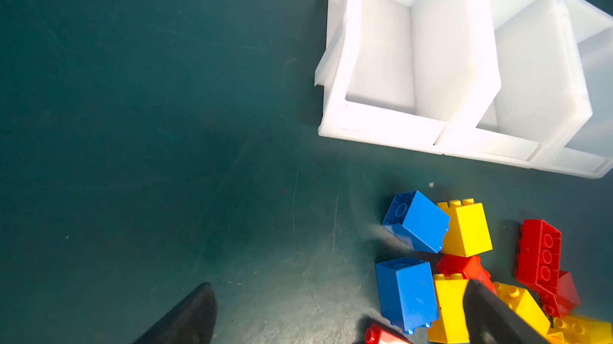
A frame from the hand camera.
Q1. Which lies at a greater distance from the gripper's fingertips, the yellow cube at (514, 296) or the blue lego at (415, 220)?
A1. the yellow cube

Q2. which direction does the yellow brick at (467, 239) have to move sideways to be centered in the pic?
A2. left

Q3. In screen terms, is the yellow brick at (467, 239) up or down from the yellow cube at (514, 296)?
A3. up

